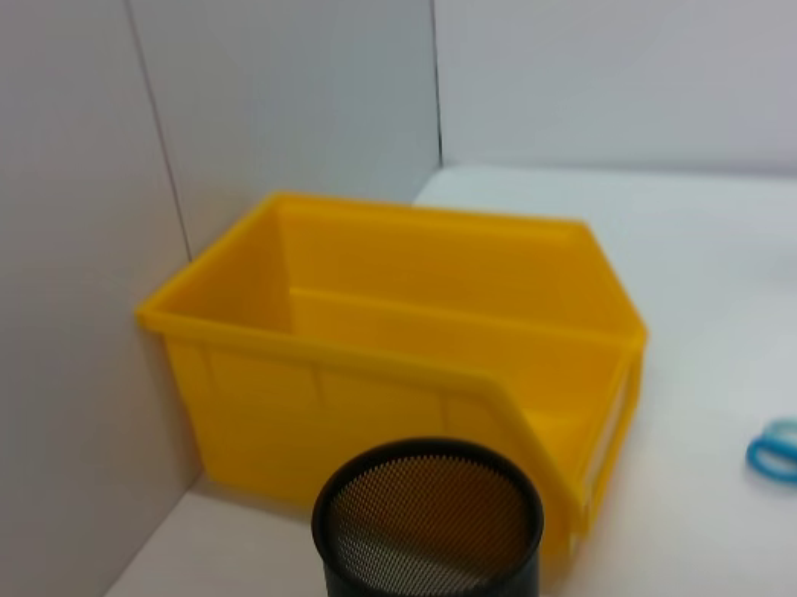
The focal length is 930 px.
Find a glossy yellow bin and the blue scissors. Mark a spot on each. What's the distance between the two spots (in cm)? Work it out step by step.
Glossy yellow bin: at (340, 328), depth ≈ 56.5 cm
Blue scissors: at (784, 456), depth ≈ 48.6 cm
Difference in the image plane ≈ 23.8 cm
Depth difference = 56.5 − 48.6 = 7.9 cm
Distance = √(difference in the image plane² + depth difference²) = √(23.8² + 7.9²) = 25.1 cm
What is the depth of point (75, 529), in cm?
43.9
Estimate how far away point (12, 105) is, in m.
0.365
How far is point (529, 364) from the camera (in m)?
0.517
